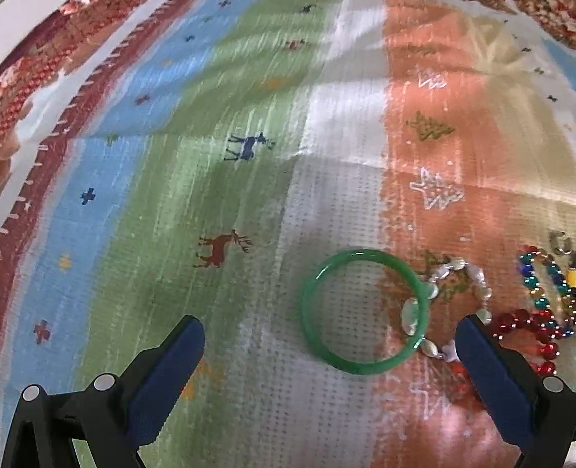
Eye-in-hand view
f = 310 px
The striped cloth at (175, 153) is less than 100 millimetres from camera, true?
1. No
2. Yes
1. No
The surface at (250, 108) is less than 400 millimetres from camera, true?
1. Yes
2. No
1. Yes
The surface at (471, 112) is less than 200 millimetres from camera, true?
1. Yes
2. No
2. No
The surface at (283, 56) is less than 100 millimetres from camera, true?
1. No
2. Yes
1. No
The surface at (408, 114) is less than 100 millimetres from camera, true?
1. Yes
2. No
2. No
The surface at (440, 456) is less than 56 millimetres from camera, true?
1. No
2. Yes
1. No
